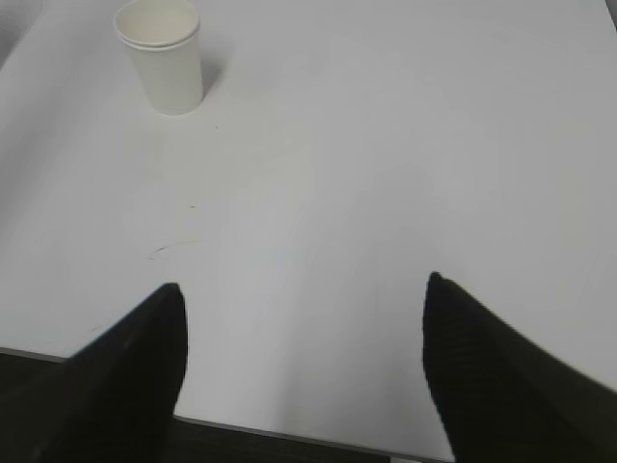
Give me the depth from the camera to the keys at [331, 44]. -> I don't see the keys anywhere in the frame.
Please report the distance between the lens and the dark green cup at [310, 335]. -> I can't see the dark green cup here.
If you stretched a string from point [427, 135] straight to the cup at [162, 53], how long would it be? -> Around 10.1 in.
